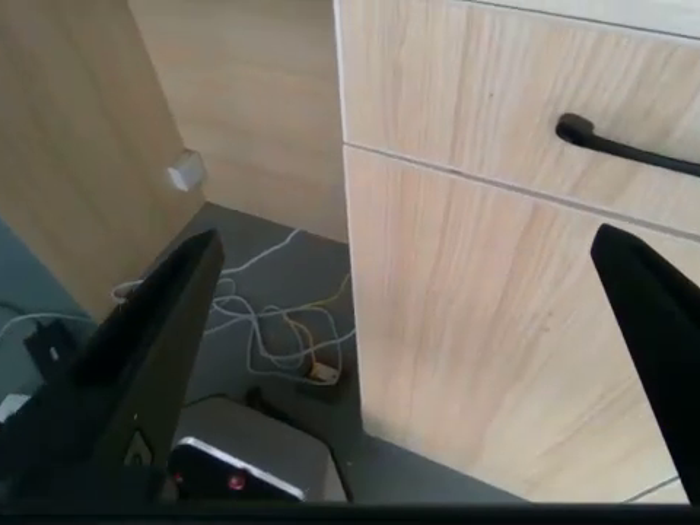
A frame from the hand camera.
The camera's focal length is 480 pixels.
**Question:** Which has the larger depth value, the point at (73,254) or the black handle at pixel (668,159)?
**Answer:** The point at (73,254) is further away.

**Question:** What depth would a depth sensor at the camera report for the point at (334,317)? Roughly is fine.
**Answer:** 1237 mm.

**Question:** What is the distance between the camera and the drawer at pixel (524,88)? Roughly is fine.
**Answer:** Estimated at 301 mm.

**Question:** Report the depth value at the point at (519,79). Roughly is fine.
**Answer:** Its depth is about 298 mm.

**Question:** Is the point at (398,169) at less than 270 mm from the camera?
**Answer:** no

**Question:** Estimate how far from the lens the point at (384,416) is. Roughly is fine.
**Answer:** Close to 953 mm.

